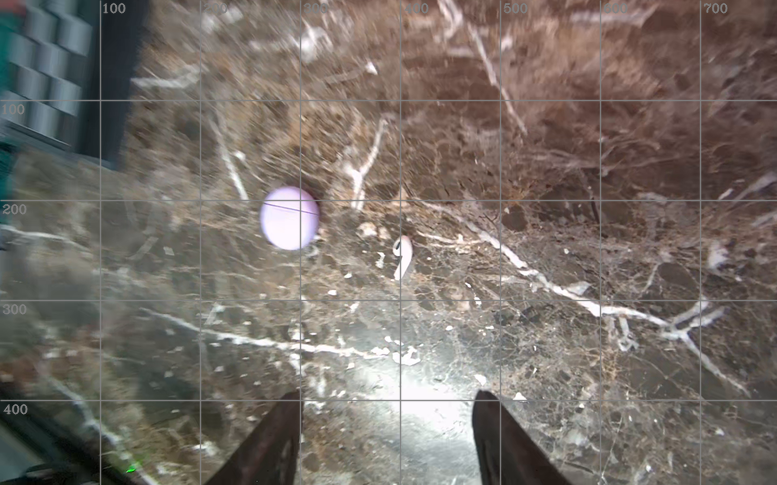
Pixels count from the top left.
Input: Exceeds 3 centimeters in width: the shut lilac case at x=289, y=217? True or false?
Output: True
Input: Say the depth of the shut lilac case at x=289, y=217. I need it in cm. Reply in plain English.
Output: That's 22.1 centimeters.
